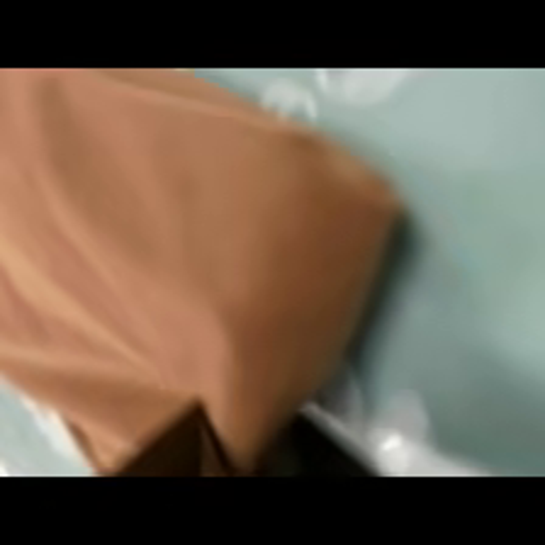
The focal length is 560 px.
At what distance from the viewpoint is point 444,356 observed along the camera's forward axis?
0.425 feet

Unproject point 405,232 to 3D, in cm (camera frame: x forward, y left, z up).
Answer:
(12.0, -3.6, 1.5)

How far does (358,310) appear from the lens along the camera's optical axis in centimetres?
13.8

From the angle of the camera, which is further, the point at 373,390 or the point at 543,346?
the point at 373,390

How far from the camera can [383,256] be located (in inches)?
4.96

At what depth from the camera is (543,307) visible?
0.347 feet

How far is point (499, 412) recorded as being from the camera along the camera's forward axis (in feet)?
0.408

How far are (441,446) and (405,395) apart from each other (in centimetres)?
1.5

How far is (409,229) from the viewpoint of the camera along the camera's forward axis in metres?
0.120

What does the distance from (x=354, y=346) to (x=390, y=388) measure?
15 mm

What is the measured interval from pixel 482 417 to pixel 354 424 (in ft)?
0.139

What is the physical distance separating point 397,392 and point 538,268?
54 millimetres

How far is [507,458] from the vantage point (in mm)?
128

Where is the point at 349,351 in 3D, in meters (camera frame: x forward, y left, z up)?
(0.148, -0.030, -0.013)

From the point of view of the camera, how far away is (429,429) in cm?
14.2

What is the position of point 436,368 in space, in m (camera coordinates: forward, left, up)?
(0.133, -0.048, -0.016)

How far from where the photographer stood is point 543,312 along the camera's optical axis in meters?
0.106

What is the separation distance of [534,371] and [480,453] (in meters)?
0.029

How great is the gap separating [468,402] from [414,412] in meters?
0.017
